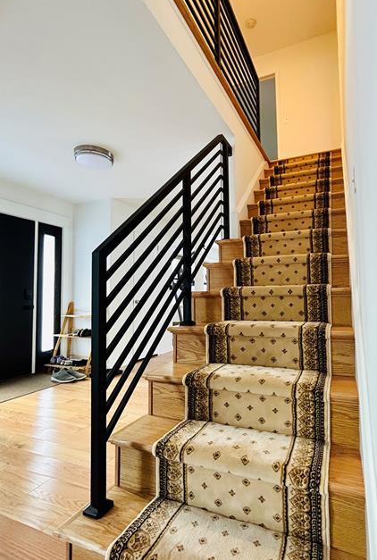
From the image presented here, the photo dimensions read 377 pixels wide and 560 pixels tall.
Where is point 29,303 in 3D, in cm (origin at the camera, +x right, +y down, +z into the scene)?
(-202, 30, 421)

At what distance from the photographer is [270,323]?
5.47 feet

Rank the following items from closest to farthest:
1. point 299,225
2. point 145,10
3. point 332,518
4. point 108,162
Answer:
point 332,518, point 145,10, point 299,225, point 108,162

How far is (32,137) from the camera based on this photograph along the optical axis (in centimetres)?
279

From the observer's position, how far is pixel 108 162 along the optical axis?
3113 millimetres

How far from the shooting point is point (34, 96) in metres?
2.21

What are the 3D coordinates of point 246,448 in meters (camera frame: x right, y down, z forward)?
(0.21, 0.61, 1.16)

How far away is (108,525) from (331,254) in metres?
1.92

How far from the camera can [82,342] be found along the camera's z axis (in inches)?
181

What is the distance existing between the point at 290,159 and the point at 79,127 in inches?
100

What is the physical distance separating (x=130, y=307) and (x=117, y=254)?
824 millimetres

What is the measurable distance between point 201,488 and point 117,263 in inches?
35.6

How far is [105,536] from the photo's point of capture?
107 cm

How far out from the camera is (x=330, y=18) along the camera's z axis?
4302 mm

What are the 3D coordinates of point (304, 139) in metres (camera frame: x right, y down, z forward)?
(1.71, -2.07, 4.65)

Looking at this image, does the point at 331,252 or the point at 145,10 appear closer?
the point at 145,10

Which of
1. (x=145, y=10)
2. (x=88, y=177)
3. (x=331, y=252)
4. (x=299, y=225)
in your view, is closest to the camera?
(x=145, y=10)

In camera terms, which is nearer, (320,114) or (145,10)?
(145,10)

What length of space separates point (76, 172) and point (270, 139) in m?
3.96

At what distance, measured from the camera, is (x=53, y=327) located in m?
4.57

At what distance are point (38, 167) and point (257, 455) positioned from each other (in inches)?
137

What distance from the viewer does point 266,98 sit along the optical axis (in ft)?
19.2

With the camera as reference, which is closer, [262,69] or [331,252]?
[331,252]
